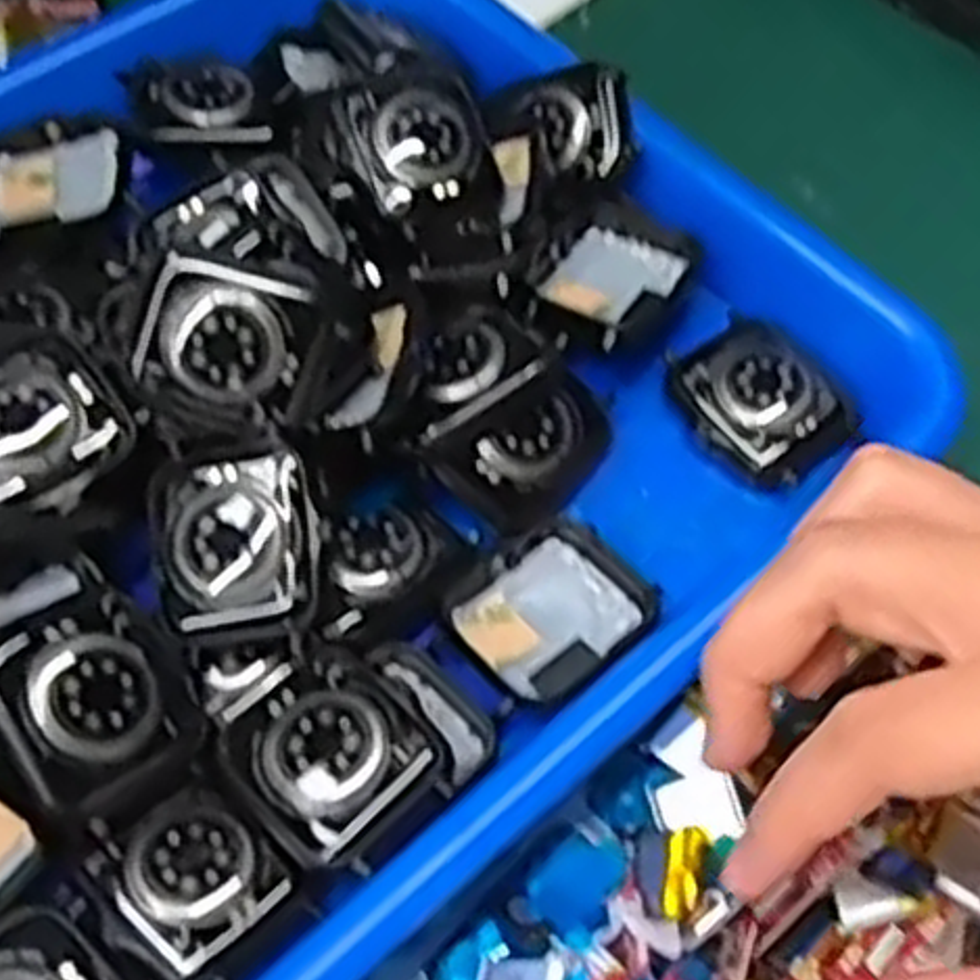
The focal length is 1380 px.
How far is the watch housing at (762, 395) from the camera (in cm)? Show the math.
Opposite edges: (712, 337), (812, 471)
True size: about 4.1 cm
Size in pixels = sqrt((812 - 712)^2 + (471 - 337)^2) = 167 px
Distance from the camera = focal length * true size / size in pixels = 1380 * 4.1 / 167 = 33.9 cm
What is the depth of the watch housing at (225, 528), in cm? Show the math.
Opposite edges: (235, 447), (235, 637)
True size: about 4.0 cm
Size in pixels = 637 - 447 = 190 px
Distance from the camera = focal length * true size / size in pixels = 1380 * 4.0 / 190 = 29.1 cm
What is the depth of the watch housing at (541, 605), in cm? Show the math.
Opposite edges: (486, 674), (616, 556)
True size: about 3.9 cm
Size in pixels = sqrt((616 - 486)^2 + (674 - 556)^2) = 176 px
Distance from the camera = focal length * true size / size in pixels = 1380 * 3.9 / 176 = 30.6 cm
